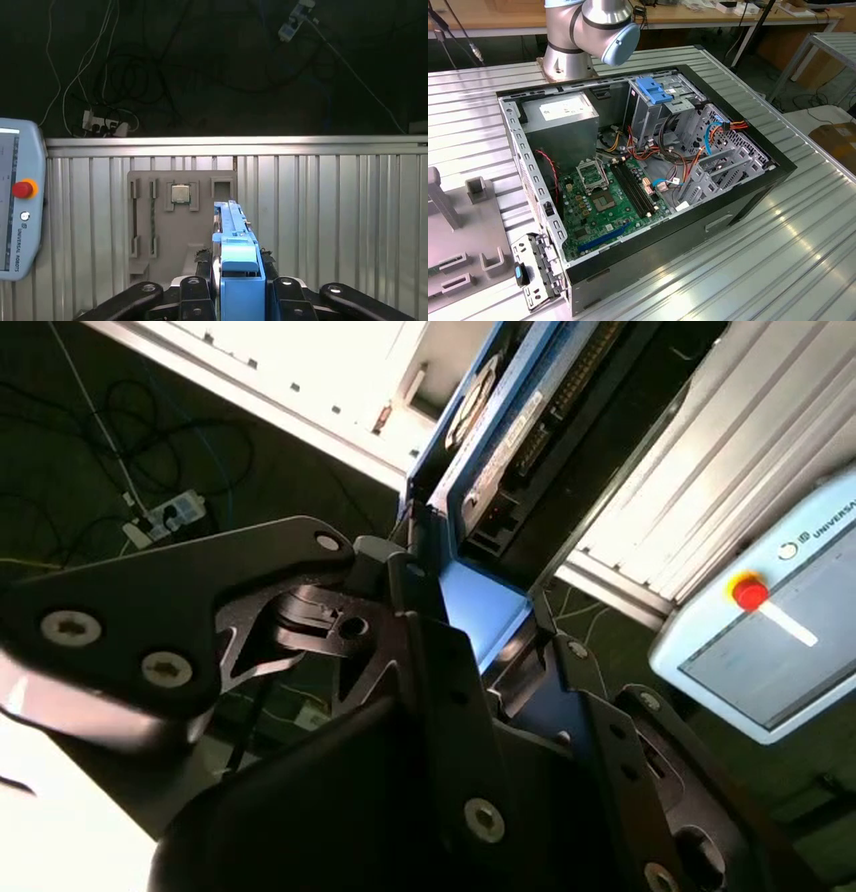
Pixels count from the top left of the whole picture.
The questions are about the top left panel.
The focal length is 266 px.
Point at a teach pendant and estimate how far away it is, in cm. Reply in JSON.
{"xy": [16, 201], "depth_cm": 47.1}
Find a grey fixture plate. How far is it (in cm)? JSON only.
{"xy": [179, 244], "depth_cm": 50.2}
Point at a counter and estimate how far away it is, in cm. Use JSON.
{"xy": [334, 221], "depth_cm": 51.1}
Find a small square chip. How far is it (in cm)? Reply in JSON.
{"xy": [178, 194], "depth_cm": 48.8}
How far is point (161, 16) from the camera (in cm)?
129.9
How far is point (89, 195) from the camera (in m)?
0.507
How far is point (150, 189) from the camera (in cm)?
47.2
